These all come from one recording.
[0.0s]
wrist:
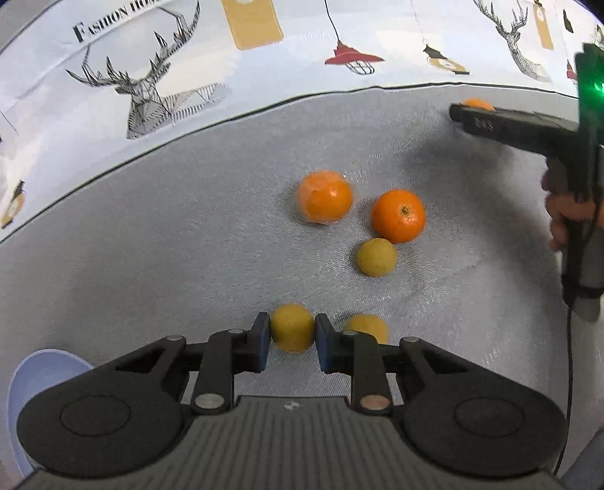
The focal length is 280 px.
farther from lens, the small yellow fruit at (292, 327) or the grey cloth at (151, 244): the grey cloth
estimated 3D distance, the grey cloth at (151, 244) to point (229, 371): 0.159m
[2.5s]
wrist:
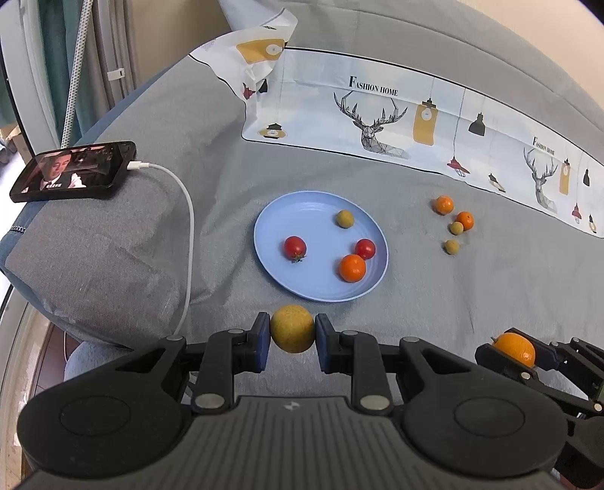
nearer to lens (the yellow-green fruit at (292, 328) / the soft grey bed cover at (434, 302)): the yellow-green fruit
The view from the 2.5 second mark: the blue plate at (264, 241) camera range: 0.386m
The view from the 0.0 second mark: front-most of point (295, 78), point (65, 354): point (65, 354)
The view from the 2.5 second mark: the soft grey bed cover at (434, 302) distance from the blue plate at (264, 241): 0.266m
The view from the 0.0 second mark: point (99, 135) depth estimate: 0.249m
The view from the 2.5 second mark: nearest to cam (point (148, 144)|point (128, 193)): point (128, 193)
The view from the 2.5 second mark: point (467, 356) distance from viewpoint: 0.326m
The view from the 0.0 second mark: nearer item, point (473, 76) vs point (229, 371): point (229, 371)
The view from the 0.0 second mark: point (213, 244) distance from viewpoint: 0.196m
